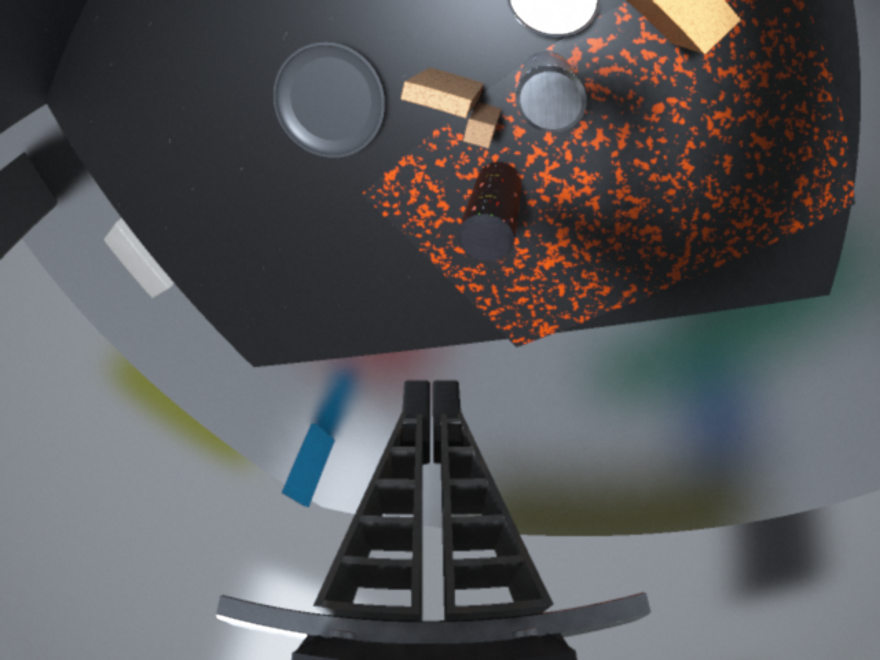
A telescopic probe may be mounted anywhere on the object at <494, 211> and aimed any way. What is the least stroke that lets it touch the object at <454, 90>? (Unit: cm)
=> 8 centimeters.
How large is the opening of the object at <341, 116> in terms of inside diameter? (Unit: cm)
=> 14 centimeters.
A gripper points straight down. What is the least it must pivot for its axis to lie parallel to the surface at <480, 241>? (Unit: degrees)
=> 90 deg.
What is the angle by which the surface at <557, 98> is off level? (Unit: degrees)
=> 0 deg.
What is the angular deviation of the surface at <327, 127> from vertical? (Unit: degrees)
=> 90 deg.
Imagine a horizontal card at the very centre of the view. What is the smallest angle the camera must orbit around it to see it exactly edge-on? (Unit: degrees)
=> 40 deg.
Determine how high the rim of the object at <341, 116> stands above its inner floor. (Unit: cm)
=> 1 centimeter.
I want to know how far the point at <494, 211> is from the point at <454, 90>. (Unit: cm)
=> 12 centimeters.
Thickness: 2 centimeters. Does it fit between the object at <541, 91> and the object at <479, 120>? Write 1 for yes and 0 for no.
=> 1
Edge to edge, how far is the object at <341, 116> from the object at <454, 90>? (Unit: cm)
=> 5 centimeters.
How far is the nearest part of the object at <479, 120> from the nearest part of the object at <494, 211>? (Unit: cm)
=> 4 centimeters.
